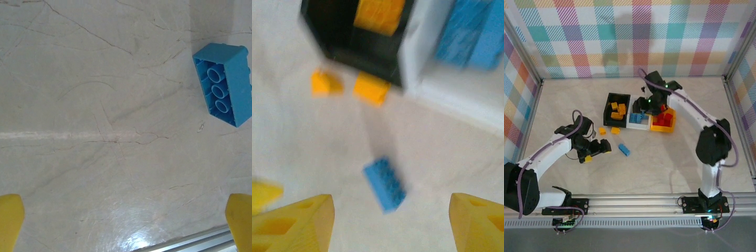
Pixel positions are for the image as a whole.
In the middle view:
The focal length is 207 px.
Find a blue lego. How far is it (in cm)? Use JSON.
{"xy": [384, 183], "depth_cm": 25.2}
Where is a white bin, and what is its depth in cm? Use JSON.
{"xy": [469, 100], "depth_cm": 18.2}
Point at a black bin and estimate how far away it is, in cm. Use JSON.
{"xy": [327, 31], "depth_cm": 23.9}
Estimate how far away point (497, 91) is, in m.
0.21
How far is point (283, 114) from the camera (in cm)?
36.1
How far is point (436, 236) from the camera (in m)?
0.26
